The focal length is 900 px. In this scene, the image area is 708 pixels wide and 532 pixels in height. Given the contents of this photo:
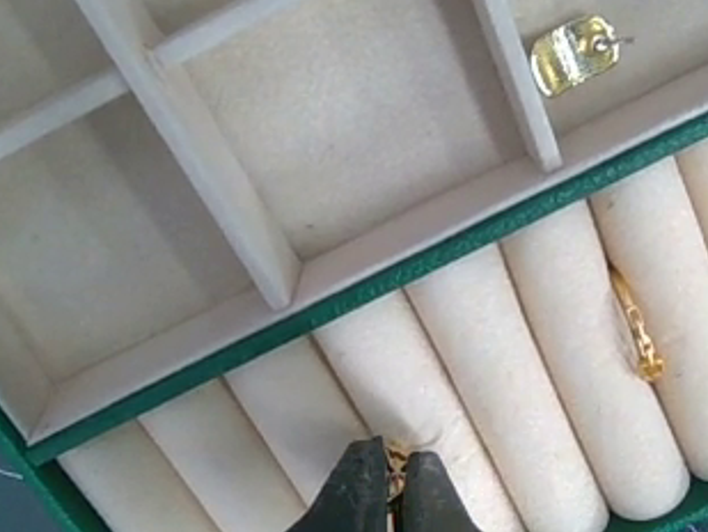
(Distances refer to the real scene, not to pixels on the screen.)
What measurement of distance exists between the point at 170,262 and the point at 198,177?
2.6 centimetres

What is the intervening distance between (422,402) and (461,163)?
0.04 m

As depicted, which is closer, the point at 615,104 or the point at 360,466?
the point at 360,466

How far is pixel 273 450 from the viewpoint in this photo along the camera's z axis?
152 mm

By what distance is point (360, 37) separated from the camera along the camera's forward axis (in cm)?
14.5

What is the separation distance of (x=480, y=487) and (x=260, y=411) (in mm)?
41

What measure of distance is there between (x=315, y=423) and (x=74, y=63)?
6.9 centimetres

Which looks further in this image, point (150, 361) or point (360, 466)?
point (150, 361)

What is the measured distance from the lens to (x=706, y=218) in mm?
141

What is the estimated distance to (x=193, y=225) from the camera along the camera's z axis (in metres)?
0.15

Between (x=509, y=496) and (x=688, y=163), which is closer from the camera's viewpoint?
(x=688, y=163)

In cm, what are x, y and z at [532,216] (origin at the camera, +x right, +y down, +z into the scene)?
(2.7, -0.7, 13.5)

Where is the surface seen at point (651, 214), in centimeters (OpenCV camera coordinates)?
(4.7, -0.8, 13.8)

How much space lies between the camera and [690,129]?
0.13 m

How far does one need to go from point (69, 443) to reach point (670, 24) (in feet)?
0.39

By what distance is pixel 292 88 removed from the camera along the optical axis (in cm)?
14.7

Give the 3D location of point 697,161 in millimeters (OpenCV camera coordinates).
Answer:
(53, -16, 137)

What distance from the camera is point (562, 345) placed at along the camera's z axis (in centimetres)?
14.7

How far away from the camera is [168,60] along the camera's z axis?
13.1 cm

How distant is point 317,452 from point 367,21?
71 mm

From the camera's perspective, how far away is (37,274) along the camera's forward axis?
15.5 cm
